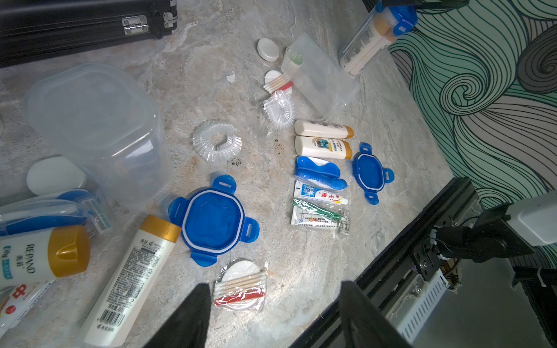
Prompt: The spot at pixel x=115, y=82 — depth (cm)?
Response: ~13.9 centimeters

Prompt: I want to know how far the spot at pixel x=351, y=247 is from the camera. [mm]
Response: ~362 millimeters

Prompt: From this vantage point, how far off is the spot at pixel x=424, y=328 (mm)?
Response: ~379 millimeters

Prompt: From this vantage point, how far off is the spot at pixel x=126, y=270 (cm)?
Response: ~20.5 centimeters

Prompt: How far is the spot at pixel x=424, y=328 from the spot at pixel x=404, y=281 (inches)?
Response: ~3.4 inches

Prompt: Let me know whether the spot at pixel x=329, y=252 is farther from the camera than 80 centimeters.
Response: No

